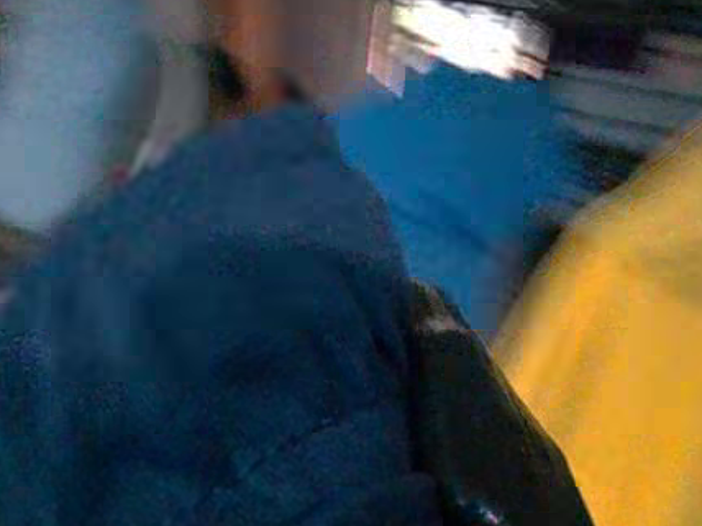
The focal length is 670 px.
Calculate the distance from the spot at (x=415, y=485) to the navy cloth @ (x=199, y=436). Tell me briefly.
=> It's about 2.1 cm.
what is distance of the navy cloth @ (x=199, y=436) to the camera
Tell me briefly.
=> Somewhere near 6.2 cm.
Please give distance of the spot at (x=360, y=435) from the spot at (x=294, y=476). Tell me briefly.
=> approx 0.8 cm
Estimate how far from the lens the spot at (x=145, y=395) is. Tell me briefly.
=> Its depth is about 6.5 cm.
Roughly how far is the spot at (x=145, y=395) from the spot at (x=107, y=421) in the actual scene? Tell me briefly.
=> About 0.5 cm.
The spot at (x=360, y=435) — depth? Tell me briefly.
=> The camera is 6.2 cm from the spot at (x=360, y=435).
